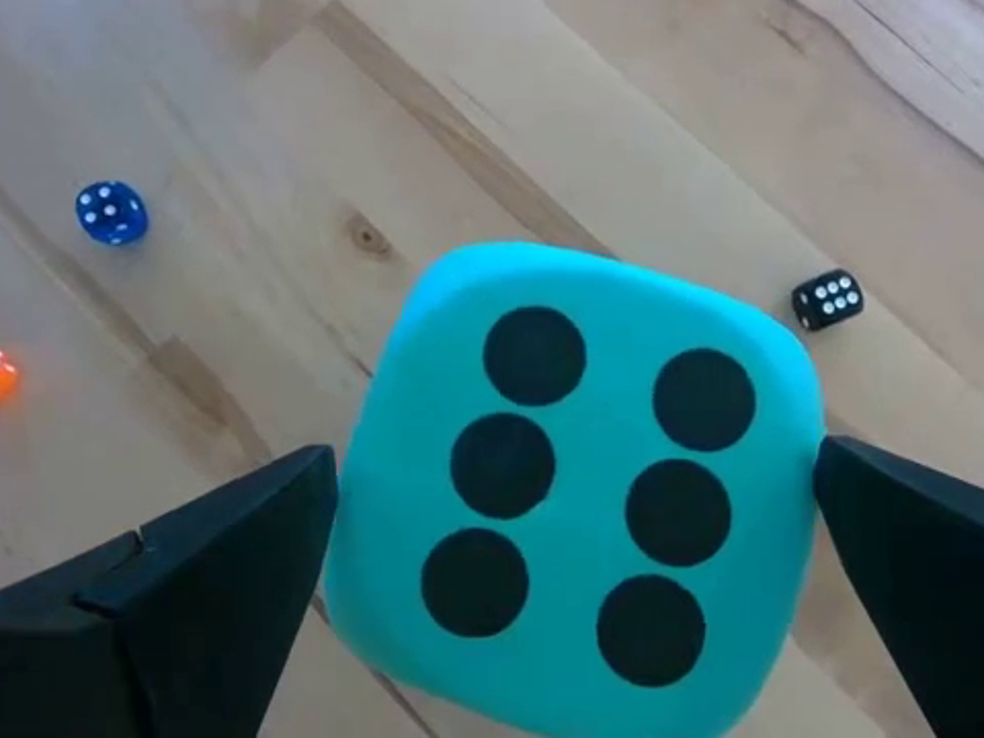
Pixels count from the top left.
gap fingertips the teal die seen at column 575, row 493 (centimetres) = 0.4
